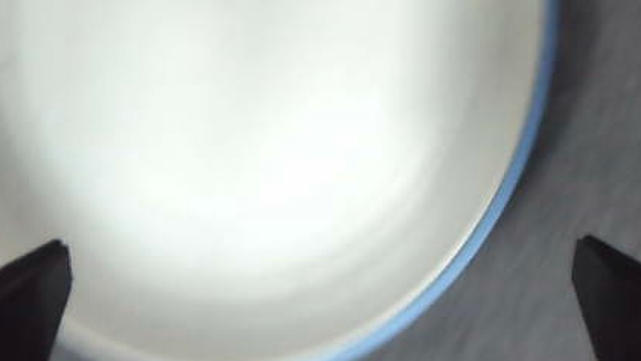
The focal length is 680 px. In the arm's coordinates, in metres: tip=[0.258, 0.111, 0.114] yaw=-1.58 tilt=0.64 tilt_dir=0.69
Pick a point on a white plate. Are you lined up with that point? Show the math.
White plate: pixel (229, 47)
Where the gripper would land if lowered straight down: (437, 229)
Offset right in the image ≈ -0.072 m
Offset up in the image ≈ 0.056 m
Image right, in the arm's axes = (cos(yaw), sin(yaw)) = (cos(-1.58), sin(-1.58)) = (-0.009, -1.000)
Image up, in the arm's axes = (-sin(yaw), cos(yaw)) = (1.000, -0.009)
Move = offset right × image right + offset up × image up = -0.072 × (-0.009, -1.000) + 0.056 × (1.000, -0.009) = (0.057, 0.071) m
New position = tip + move = (0.258, 0.111) + (0.057, 0.071) = (0.315, 0.182) m
Distance to move = √(0.057² + 0.071²) = 0.091 m
Lined up (within 0.02 m)? 0.091 ≥ 0.02, so no
